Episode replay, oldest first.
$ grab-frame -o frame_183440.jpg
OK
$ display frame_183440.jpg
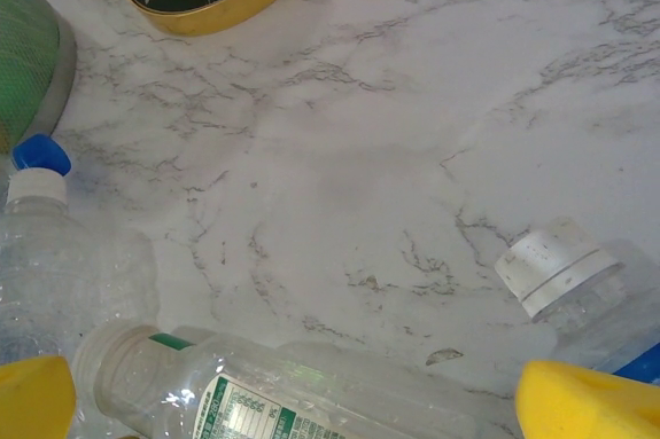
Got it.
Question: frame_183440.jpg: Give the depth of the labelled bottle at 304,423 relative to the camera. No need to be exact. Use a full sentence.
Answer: The scene depth at the labelled bottle at 304,423 is 14 centimetres.

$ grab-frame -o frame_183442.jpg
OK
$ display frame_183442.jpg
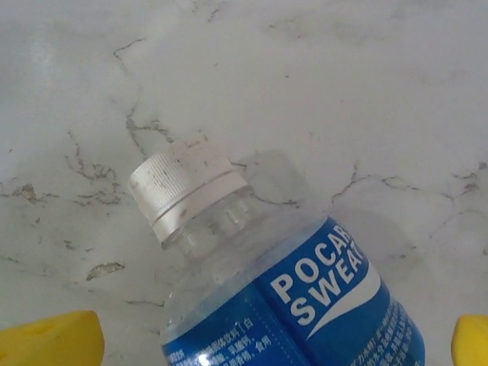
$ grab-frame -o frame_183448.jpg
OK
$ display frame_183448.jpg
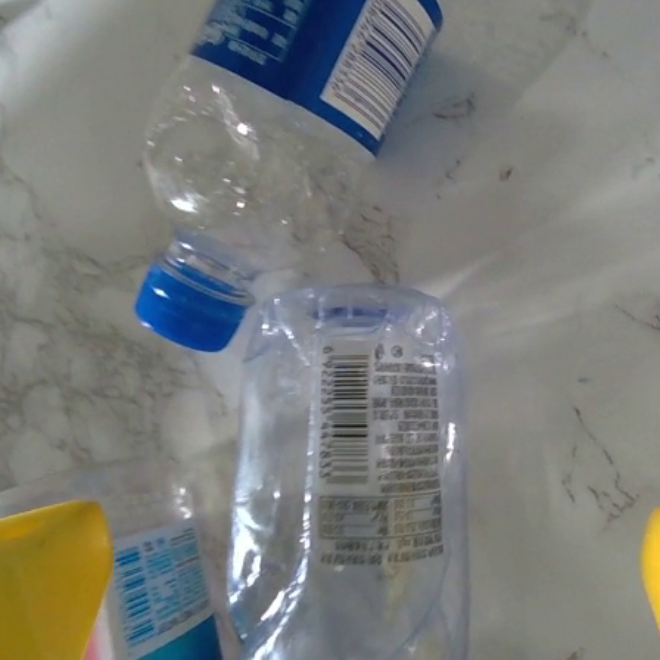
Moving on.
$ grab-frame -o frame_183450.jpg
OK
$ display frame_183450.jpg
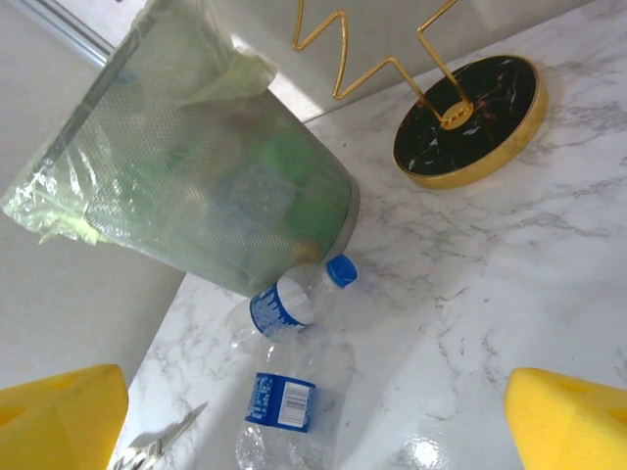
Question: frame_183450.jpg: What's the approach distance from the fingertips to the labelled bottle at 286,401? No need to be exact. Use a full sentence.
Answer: The forward offset of the labelled bottle at 286,401 from the gripper's fingertips along the approach axis is 17 centimetres.

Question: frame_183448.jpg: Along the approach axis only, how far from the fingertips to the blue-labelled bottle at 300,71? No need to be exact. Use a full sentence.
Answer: Moving straight along its axis, the tool tip reaches the level of the blue-labelled bottle at 300,71 after 8 centimetres.

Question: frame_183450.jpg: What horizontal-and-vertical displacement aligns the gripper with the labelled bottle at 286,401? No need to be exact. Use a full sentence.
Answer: For a straight-on approach to the labelled bottle at 286,401, shift the end effector 3 centimetres left and 19 centimetres down.

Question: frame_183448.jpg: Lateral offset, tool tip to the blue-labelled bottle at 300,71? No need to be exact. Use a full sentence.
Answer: Seen from the wrist camera, the blue-labelled bottle at 300,71 is offset from the fingertips by 2 centimetres left.

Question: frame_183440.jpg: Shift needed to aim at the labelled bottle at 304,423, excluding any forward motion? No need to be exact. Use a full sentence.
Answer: To center the labelled bottle at 304,423 on the tool axis, the gripper moves 0 centimetres right and 4 centimetres down.

